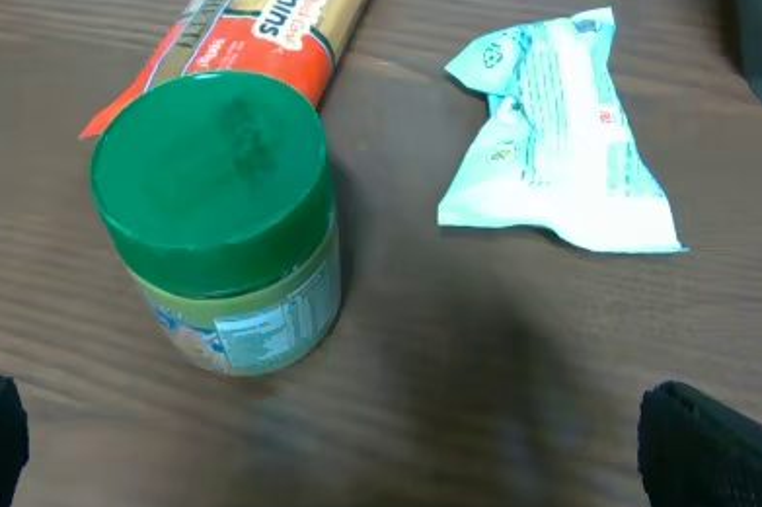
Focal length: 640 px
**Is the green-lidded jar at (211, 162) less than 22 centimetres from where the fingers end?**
Yes.

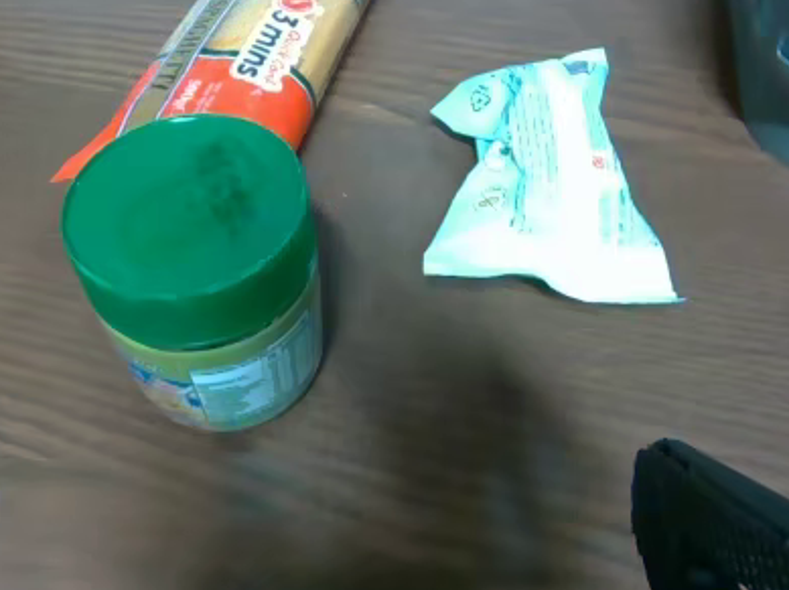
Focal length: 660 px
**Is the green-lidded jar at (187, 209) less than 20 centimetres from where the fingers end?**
Yes.

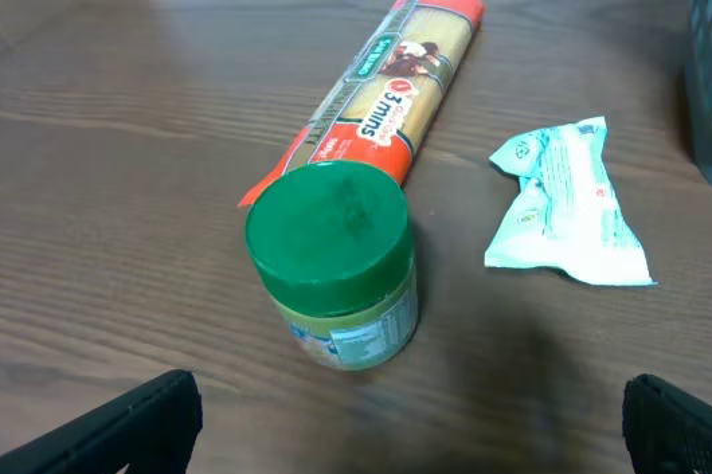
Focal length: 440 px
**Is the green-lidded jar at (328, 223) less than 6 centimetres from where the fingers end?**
No.

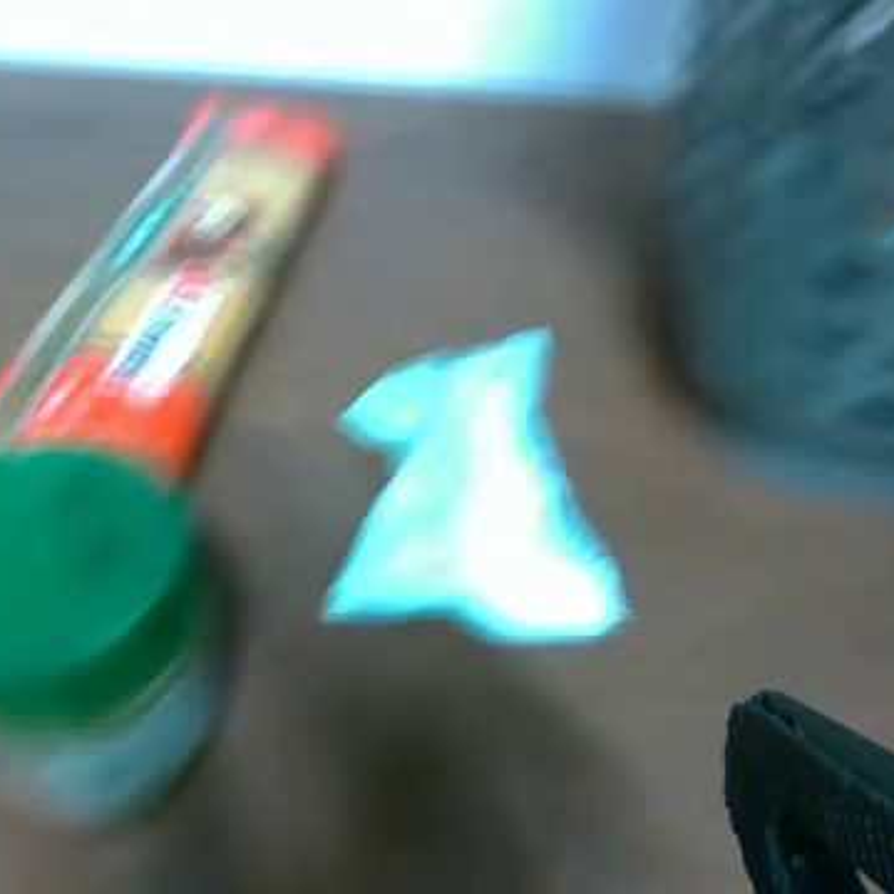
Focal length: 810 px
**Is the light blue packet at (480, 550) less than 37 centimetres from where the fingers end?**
Yes.

